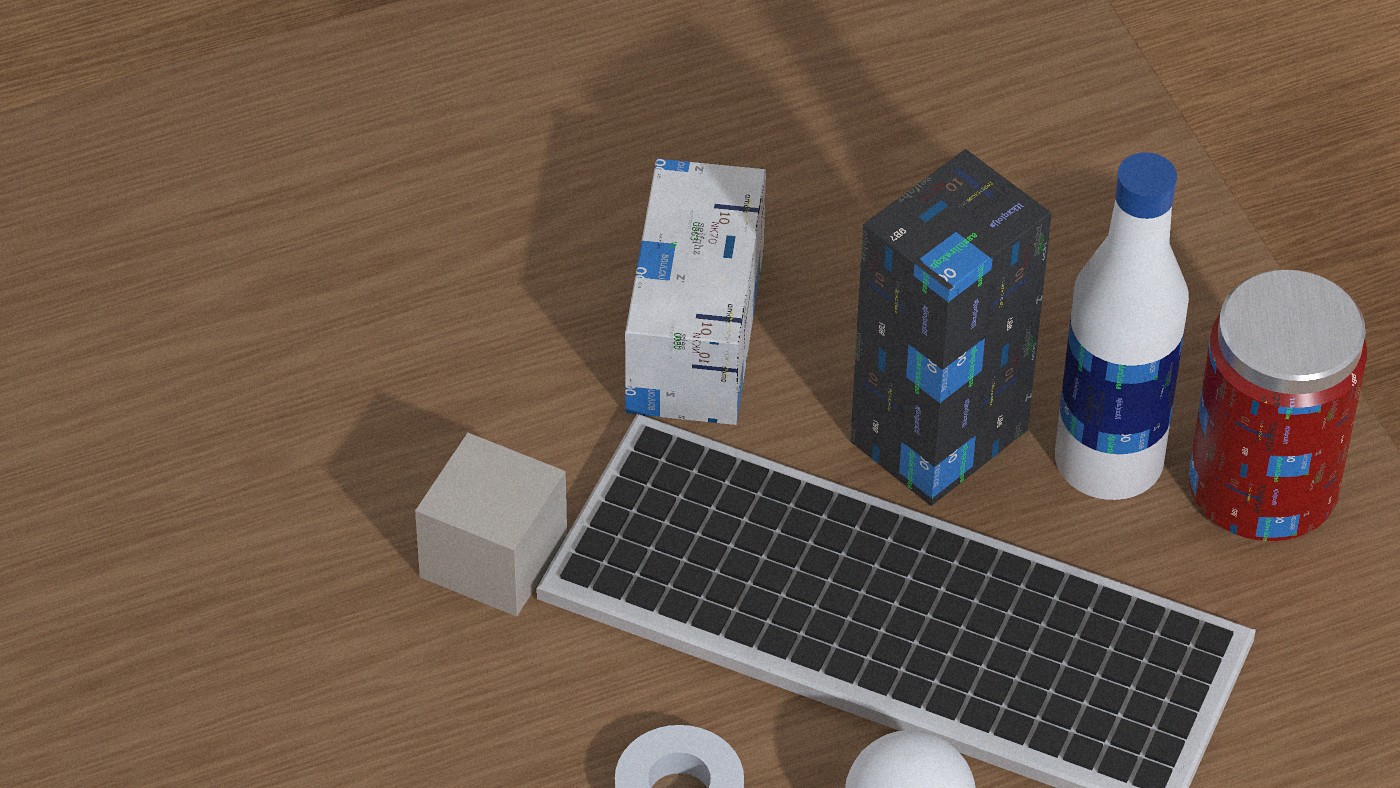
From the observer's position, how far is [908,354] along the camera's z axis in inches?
88.76

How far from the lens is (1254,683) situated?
2257 millimetres

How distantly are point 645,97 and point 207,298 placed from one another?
0.291 metres

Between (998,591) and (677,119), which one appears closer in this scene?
(998,591)

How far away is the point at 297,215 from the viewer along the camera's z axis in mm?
2457

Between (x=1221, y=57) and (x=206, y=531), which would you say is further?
(x=1221, y=57)

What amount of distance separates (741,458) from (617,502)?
0.074 meters

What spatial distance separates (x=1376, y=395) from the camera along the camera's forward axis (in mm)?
3488

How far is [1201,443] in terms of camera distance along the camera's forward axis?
2292mm

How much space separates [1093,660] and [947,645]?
3.02 inches

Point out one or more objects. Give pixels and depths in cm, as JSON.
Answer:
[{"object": "jar", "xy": [1278, 405], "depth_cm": 222.0}, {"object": "block", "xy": [491, 524], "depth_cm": 224.5}]

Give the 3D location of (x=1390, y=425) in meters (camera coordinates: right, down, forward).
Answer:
(0.558, 0.025, 3.469)

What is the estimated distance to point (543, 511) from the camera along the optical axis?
88.86 inches

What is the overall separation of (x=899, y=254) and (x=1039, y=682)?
0.775 ft

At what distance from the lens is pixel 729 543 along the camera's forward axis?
2293 millimetres

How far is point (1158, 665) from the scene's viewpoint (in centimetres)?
224.6

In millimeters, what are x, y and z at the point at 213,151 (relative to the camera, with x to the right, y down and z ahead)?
(-282, -141, 2488)

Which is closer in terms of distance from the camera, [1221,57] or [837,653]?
[837,653]
